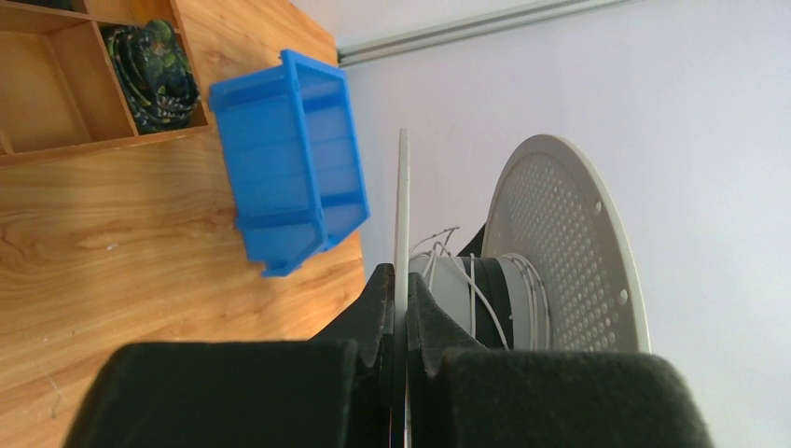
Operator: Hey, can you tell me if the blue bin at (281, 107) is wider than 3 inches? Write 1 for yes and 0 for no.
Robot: 1
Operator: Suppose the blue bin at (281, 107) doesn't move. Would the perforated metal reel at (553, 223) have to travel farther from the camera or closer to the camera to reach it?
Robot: farther
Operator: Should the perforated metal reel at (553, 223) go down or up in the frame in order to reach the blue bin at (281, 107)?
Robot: up
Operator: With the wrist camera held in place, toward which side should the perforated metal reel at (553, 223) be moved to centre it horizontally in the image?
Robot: left
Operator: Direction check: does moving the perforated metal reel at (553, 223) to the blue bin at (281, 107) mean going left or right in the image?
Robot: left
